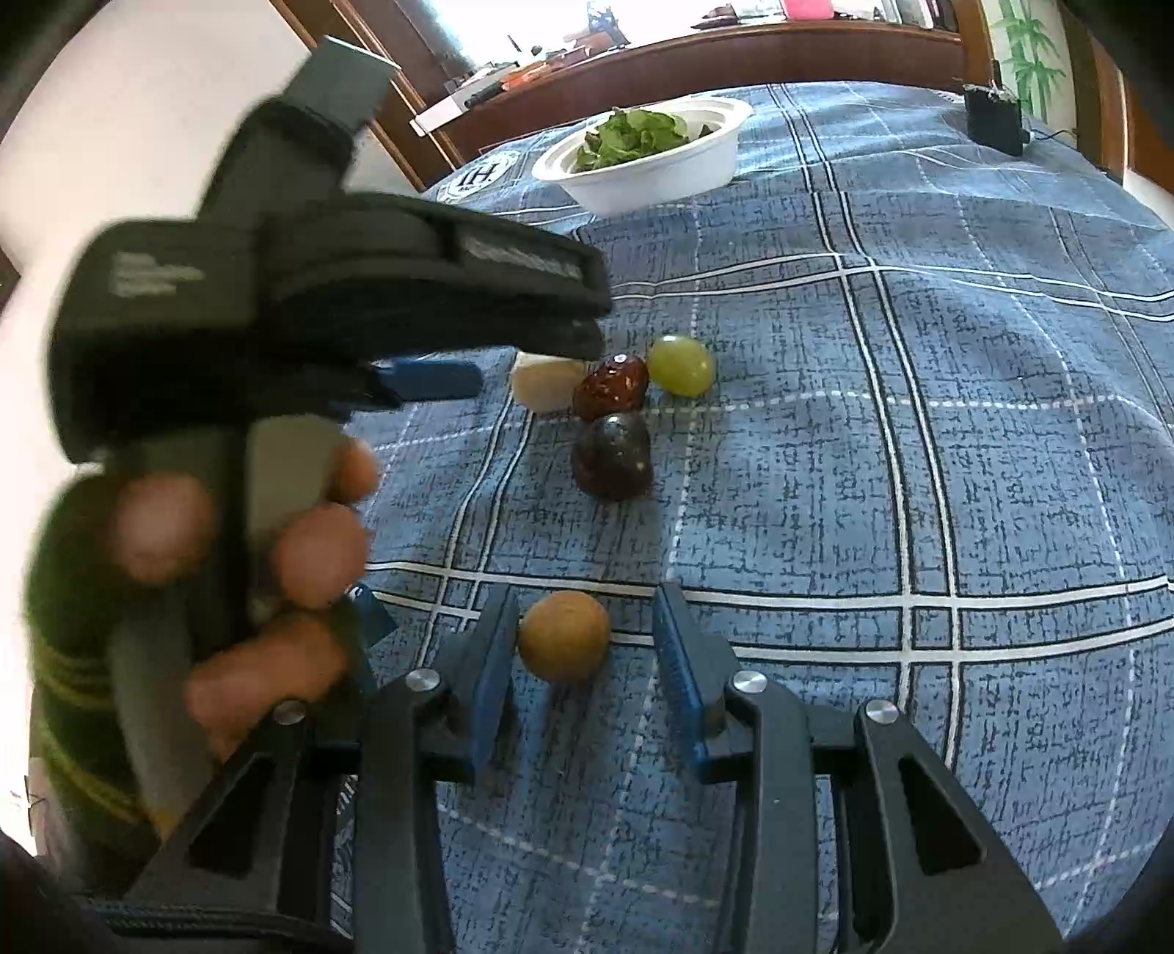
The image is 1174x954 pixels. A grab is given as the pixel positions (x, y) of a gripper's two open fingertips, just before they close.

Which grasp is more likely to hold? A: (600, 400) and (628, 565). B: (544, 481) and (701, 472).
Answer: B

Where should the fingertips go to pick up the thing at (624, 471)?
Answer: [[556, 510], [684, 426]]

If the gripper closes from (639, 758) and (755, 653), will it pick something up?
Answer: No

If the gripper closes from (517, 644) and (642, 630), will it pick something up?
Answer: Yes

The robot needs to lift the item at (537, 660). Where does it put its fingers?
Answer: [[513, 641], [649, 634]]

